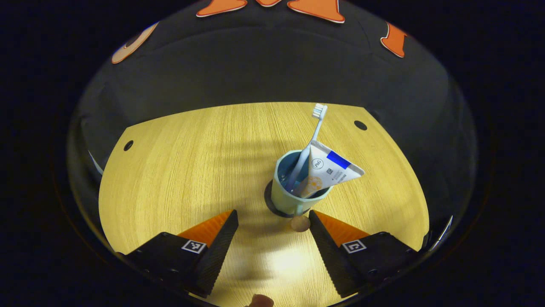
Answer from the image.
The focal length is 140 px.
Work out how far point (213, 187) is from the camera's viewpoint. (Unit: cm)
24.3
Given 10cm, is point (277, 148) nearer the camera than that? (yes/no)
No
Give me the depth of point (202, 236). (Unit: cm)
8.4
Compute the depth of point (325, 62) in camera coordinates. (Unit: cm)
28.2
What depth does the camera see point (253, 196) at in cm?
23.8
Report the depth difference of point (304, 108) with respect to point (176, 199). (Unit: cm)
19.1
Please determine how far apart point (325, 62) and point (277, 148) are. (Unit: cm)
32.0
